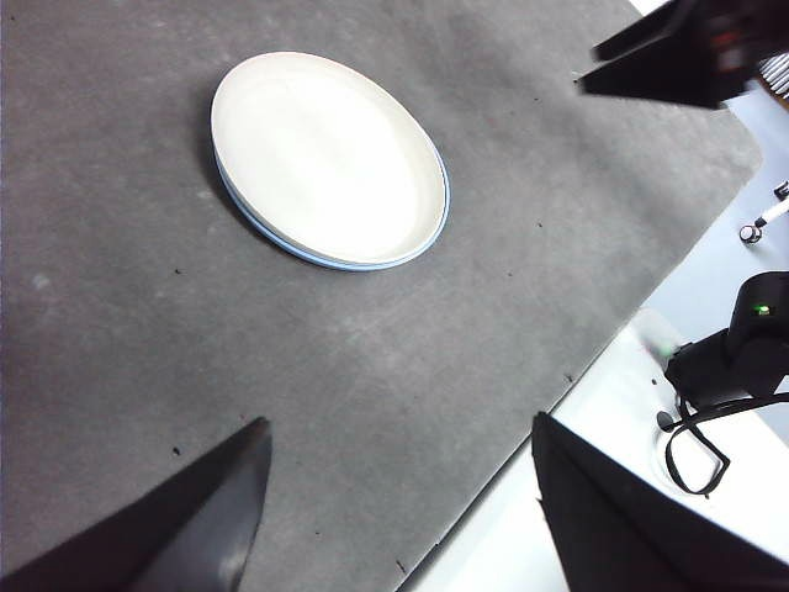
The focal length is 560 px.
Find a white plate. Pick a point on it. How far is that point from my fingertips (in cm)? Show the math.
Where the fingertips would meet: pixel (408, 431), depth ≈ 12.3 cm
White plate: pixel (327, 163), depth ≈ 48.2 cm
Ahead = object depth - fingertip depth = 48.2 - 12.3 = 35.9 cm
Right of the fingertips ≈ -6.7 cm
Down from the fingertips ≈ -14.4 cm
Total distance = sqrt(ahead^2 + right^2 + down^2) = sqrt(35.9^2 + (-6.7)^2 + (-14.4)^2) = 39.3 cm
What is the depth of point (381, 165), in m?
0.508
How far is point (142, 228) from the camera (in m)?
0.392
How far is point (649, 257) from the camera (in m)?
0.618
